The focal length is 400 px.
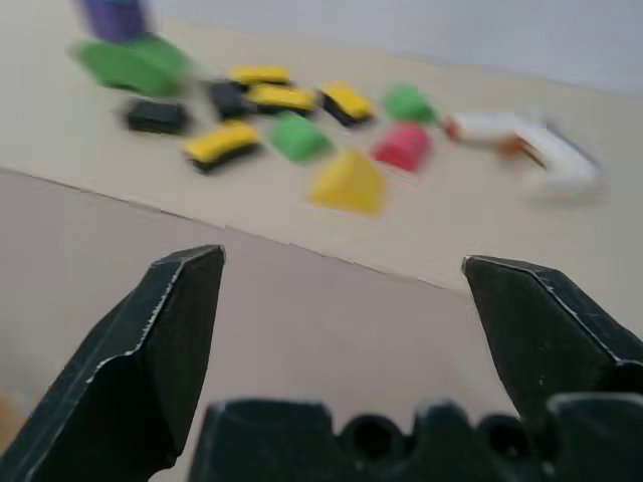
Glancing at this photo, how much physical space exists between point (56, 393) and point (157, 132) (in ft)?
1.353

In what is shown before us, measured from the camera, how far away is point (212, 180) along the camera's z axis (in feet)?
1.232

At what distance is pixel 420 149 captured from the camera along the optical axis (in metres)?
0.397

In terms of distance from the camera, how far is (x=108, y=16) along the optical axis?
1.381 feet

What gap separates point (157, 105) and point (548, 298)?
0.435m

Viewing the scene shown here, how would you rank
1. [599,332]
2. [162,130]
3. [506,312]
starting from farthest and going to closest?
[162,130], [506,312], [599,332]

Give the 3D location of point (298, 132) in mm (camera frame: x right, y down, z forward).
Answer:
(-18, -106, 396)

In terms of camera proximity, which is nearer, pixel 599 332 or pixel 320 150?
pixel 599 332

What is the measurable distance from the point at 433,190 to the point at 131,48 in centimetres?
36.0

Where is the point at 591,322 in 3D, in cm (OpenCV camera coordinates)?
(4.4, 1.3, 6.3)

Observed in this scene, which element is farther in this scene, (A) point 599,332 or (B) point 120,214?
(B) point 120,214

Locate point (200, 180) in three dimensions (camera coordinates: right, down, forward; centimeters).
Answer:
(-10.9, -5.5, 37.5)

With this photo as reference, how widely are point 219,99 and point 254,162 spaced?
96 mm

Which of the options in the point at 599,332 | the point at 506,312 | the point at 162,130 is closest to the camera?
the point at 599,332

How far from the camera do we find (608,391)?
58 mm

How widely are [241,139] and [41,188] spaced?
0.609ft

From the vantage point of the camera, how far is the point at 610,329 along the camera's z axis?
6.2 centimetres

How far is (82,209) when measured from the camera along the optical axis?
0.342 meters

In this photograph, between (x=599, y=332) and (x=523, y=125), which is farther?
(x=523, y=125)

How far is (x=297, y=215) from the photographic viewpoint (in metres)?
0.348

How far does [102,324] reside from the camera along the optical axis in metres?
0.061

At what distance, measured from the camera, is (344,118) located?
0.432 meters

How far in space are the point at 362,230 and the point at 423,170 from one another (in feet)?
0.348
